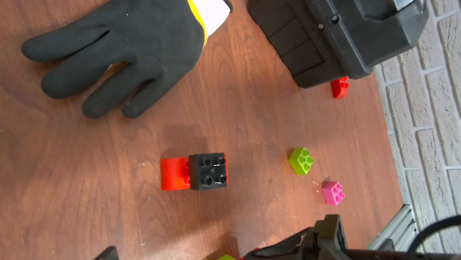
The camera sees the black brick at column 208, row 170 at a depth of 19.6 cm.
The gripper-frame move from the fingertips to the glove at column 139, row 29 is 8.8 cm to the left, 8.4 cm up and 18.4 cm forward.
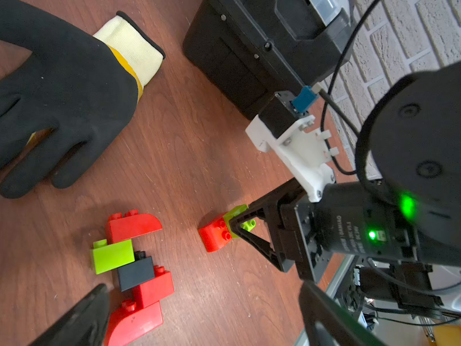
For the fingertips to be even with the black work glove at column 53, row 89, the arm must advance 14.4 cm.
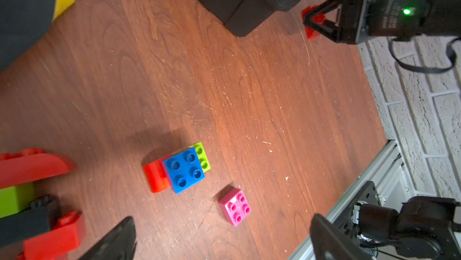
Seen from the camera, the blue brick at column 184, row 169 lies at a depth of 17.1 cm.
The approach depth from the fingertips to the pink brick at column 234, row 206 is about 9.9 cm.
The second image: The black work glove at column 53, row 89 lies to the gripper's left.
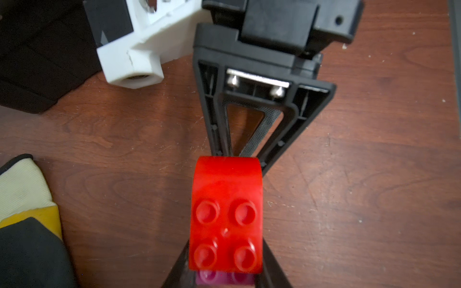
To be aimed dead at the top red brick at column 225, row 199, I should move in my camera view up.
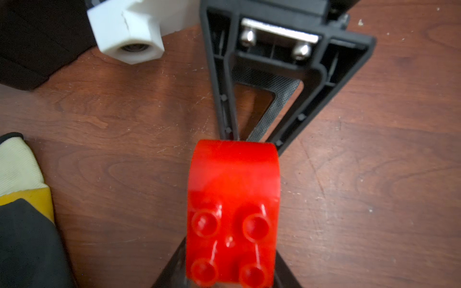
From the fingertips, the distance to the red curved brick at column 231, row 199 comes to 4.3 cm.
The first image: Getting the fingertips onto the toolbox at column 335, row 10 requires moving 15.4 cm to the right, 10.4 cm up and 25.4 cm forward.
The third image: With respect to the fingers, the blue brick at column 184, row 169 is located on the left.
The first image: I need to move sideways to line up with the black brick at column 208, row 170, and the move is 1.2 cm to the left.
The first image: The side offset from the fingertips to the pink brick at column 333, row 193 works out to 21.1 cm to the right.
